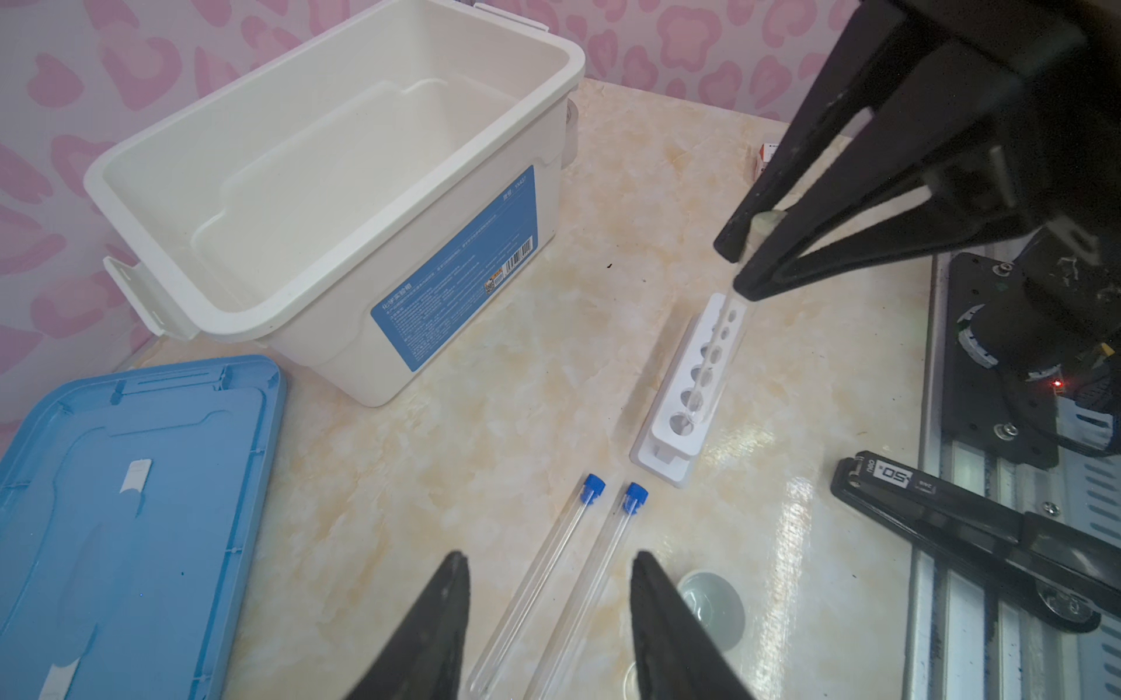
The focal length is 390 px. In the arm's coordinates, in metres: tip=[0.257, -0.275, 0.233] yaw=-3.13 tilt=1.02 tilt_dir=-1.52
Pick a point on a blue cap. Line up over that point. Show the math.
Blue cap: at (593, 485)
Where the gripper would land: (563, 596)
Error right in the image ≈ 0.026 m
Error up in the image ≈ 0.071 m
Image right, in the arm's axes = (cos(yaw), sin(yaw)) = (cos(-3.13), sin(-3.13)) = (-1.000, -0.012)
Image up, in the arm's axes = (-sin(yaw), cos(yaw)) = (0.012, -1.000)
Move = error right × image right + error up × image up = 0.026 × (-1.000, -0.012) + 0.071 × (0.012, -1.000) = (-0.025, -0.071) m
New position = tip + move = (0.257, -0.275) + (-0.025, -0.071) = (0.232, -0.346) m
Distance to move = √((-0.025)² + (-0.071)²) = 0.075 m
Already lined up (within 0.02 m)? 0.075 ≥ 0.02, so no
